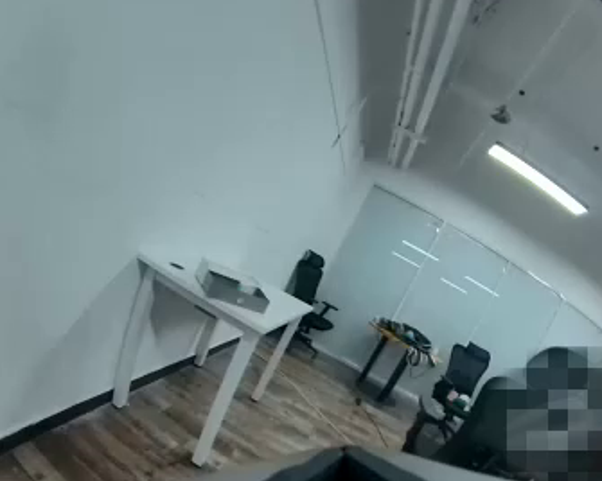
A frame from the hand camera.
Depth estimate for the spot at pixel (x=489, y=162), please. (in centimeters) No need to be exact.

324 centimeters

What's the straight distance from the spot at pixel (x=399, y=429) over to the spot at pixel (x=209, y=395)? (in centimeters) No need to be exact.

170 centimeters

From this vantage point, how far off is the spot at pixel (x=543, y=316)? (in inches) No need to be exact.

106 inches

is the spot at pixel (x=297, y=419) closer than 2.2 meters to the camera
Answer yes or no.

Yes

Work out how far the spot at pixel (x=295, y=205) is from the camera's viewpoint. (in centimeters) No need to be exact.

220 centimeters

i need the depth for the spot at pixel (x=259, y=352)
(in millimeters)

2286 millimeters

